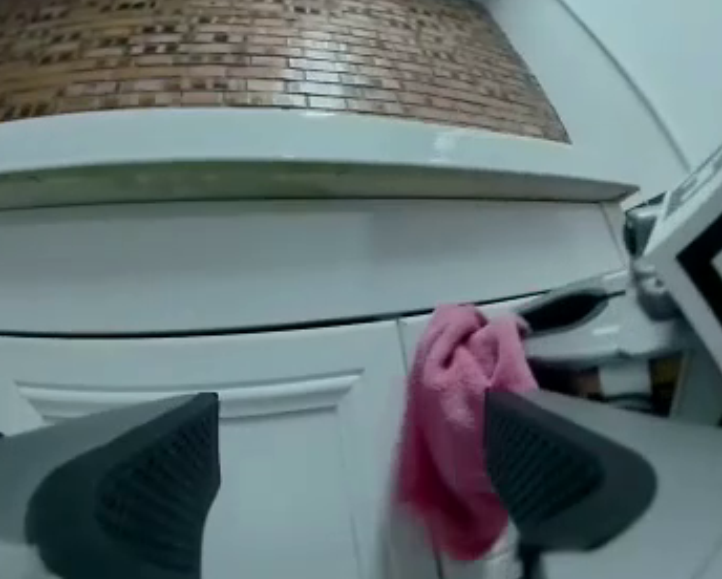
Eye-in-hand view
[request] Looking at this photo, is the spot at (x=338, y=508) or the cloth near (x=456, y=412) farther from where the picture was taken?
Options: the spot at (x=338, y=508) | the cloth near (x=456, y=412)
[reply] the spot at (x=338, y=508)
